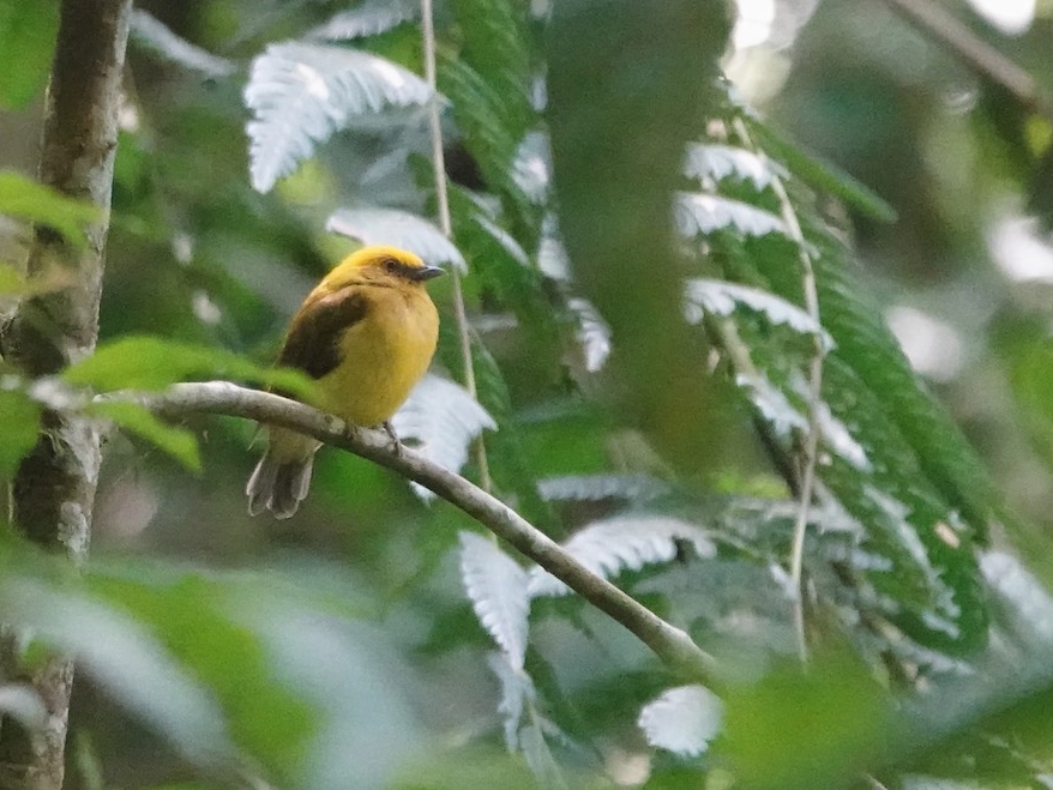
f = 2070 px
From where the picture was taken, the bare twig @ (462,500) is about 1.09 m away.
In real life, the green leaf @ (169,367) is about 0.08 m long.
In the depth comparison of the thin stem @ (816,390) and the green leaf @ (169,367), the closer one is the green leaf.
